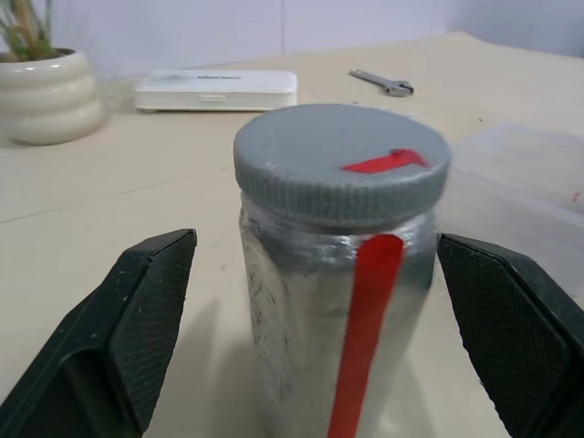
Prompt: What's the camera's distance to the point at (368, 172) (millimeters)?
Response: It's roughly 62 millimeters from the lens.

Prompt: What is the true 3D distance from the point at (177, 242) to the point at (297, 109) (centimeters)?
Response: That's roughly 4 centimeters.

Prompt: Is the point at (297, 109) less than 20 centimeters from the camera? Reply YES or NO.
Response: YES.

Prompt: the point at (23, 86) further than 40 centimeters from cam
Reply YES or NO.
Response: NO.

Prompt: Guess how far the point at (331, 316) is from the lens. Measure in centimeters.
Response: I'd say 7 centimeters.

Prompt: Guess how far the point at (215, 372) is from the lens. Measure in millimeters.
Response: The point at (215, 372) sits about 132 millimeters away.

